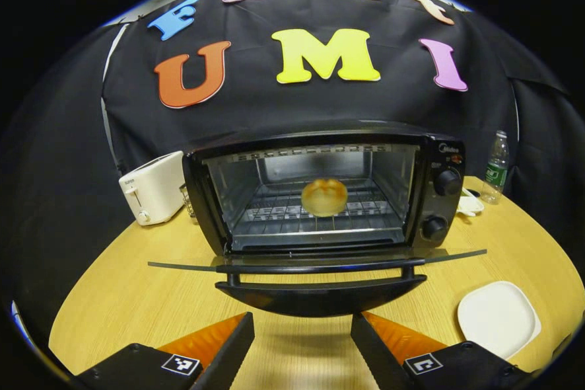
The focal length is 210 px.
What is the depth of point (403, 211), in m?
0.24
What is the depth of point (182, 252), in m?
0.32
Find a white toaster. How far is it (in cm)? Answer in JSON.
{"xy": [151, 184], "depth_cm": 36.2}
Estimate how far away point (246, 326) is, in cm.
12.4
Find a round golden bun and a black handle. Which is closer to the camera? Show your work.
Round golden bun: at (324, 192), depth ≈ 28.2 cm
Black handle: at (321, 299), depth ≈ 11.1 cm
Compare the depths: 11.1 < 28.2
Closer: black handle
